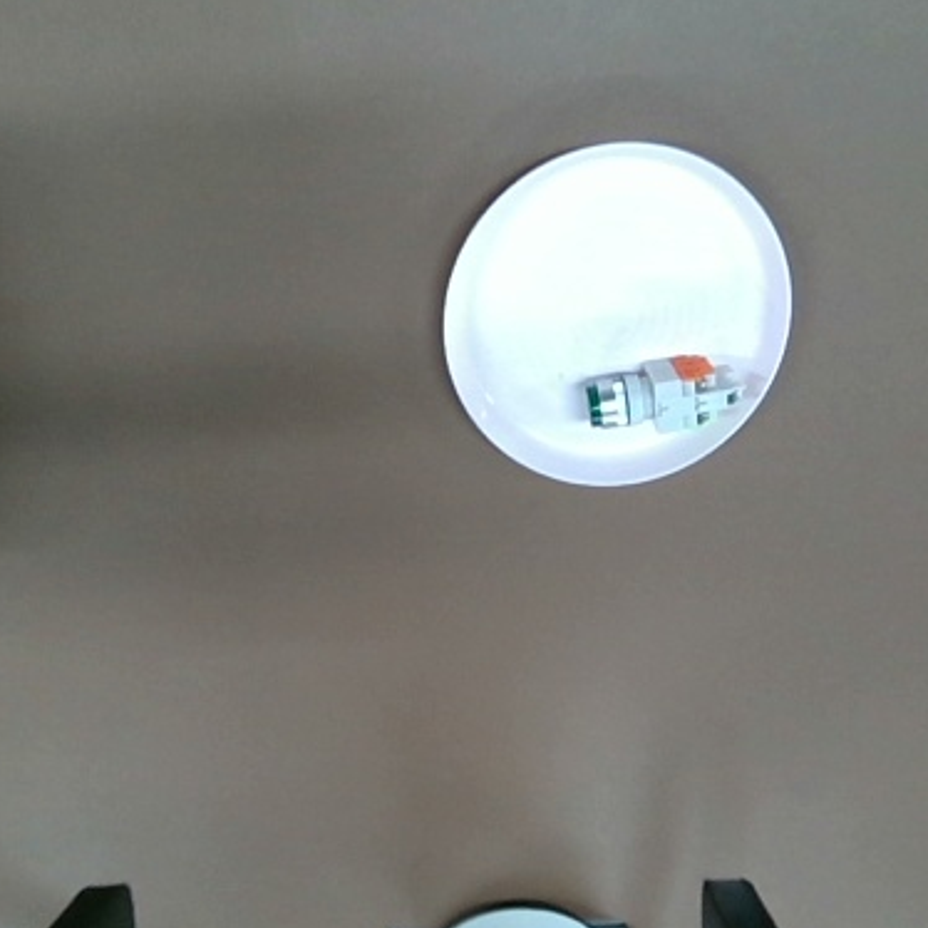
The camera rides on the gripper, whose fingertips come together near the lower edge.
How much should the claw move across and up or down to aim at the plate located at (629,256) (centimetres)?
right: 9.2 cm, up: 17.2 cm
How much reach is still needed along the approach axis to get level with the plate located at (629,256) (centimetres)?
36.3 cm
